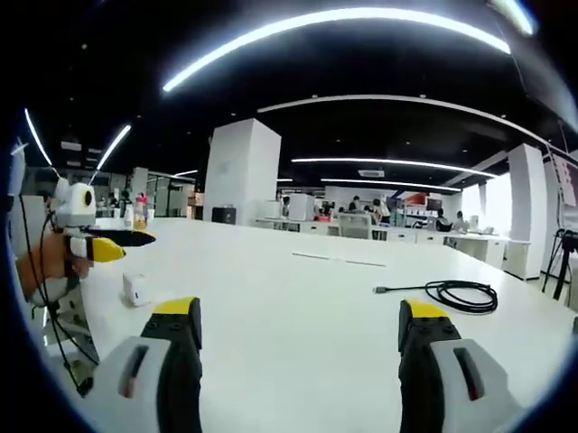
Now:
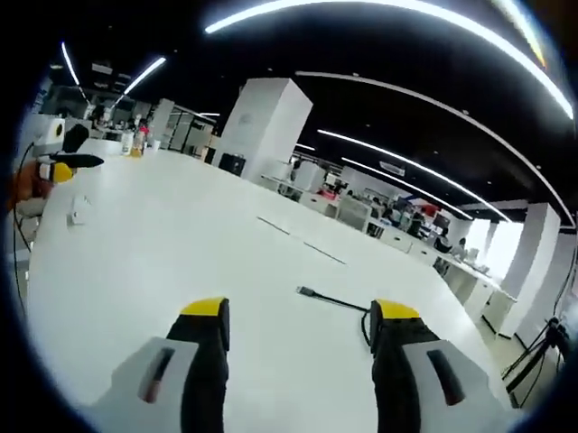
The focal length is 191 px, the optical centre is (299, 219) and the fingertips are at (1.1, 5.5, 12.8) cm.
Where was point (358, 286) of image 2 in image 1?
[408, 276]
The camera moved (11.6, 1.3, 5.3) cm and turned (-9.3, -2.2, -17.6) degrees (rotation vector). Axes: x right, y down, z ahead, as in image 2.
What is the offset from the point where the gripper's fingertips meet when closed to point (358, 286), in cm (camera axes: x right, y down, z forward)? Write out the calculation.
Match in image 1: (408, 276)
Lens distortion: too large to triangulate
Depth ≈ 35.8 cm
Right of the camera ≈ 12.0 cm
Down from the camera ≈ 13.7 cm
From the fingertips = (right, down, depth) - fingertips = (12.0, 13.7, 35.8) - (1.1, 5.5, 12.8) = (10.9, 8.2, 23.0) cm
If I closed now, would that point be between the fingertips? no
